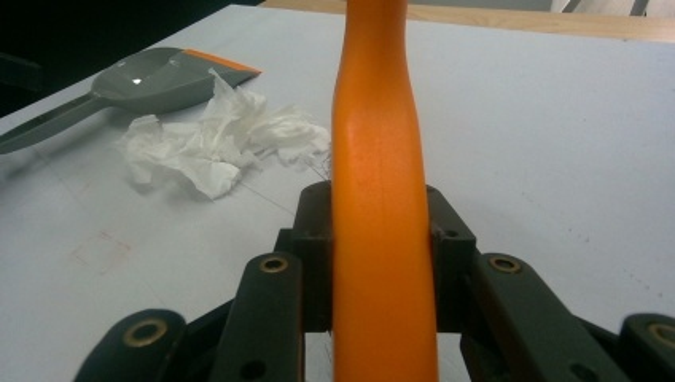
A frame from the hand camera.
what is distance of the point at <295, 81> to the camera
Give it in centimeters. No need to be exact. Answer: I'd estimate 37 centimeters.
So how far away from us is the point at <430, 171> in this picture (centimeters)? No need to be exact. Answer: I'd say 25 centimeters.
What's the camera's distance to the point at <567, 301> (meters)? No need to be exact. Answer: 0.17 meters, roughly.
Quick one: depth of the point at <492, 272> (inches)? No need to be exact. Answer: About 3 inches.
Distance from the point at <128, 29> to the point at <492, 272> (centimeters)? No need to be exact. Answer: It's about 64 centimeters.
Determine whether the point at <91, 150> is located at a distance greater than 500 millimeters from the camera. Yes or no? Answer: No.
